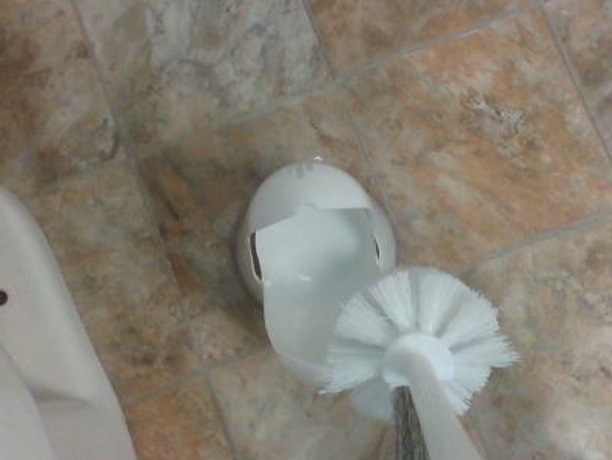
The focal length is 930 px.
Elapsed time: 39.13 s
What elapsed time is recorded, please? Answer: The recorded elapsed time is 39.13 s.
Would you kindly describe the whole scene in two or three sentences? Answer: The view looks down on a floor with a mottled brown, orange and grey tile pattern. A rounded white holder with an open front stands on the floor, and a white brush with fanned bristles is in front of it. Part of a smooth white fixture, which resembles the base of a toilet, is visible along the left edge.
Quick sanity check: the spot at (x=100, y=193) more than 60 cm out from the camera? (yes/no) Answer: yes
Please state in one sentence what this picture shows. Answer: The picture shows a white toilet brush near its rounded white holder on a brown and grey tiled floor.
How far do you reckon the spot at (x=433, y=184) is from the holder located at (x=298, y=252)? Reply in plain English. Answer: A string stretched from the spot at (x=433, y=184) to the holder located at (x=298, y=252) would measure 18.0 cm.
What's the range from the camera to the holder located at (x=298, y=252)? Reply in plain English. Answer: From the look of it, the holder located at (x=298, y=252) is 68.2 cm from the camera.
